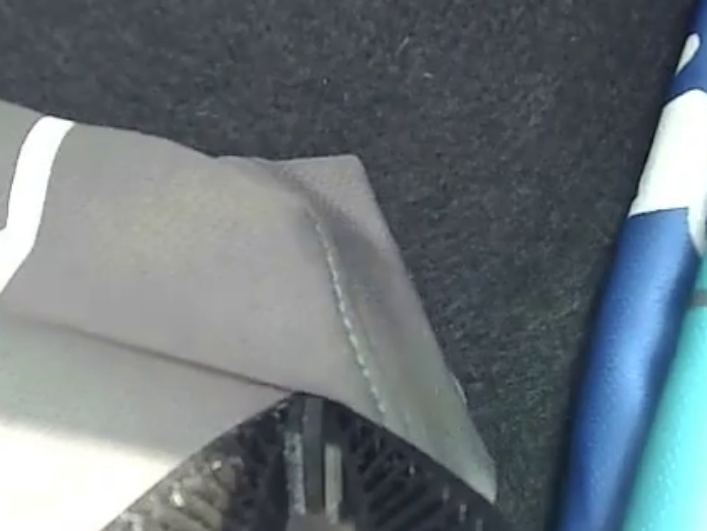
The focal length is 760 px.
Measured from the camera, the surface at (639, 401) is 0.141 m away.
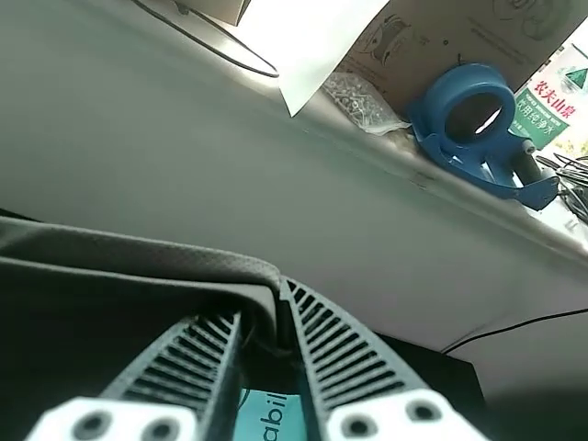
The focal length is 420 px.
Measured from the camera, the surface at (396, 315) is 0.586 m away.
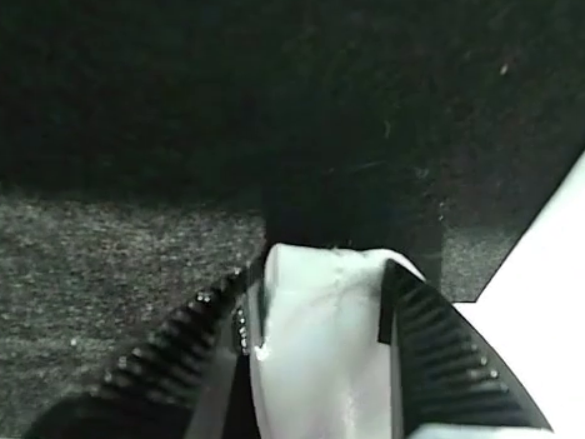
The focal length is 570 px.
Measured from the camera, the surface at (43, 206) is 0.114 m away.
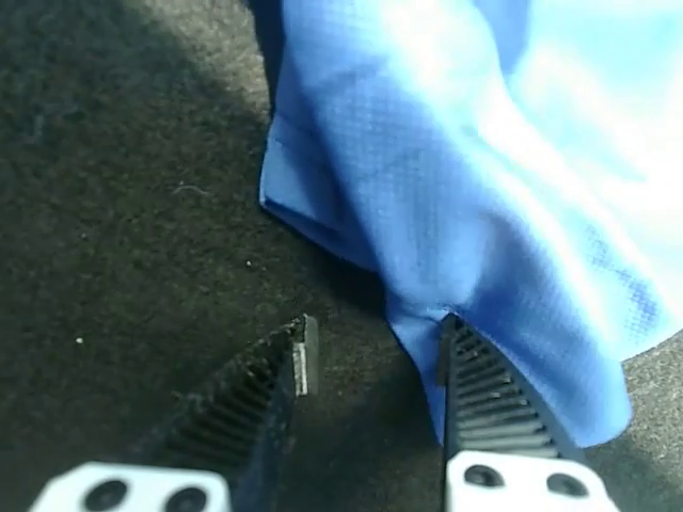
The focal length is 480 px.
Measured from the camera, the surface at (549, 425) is 0.089 m away.
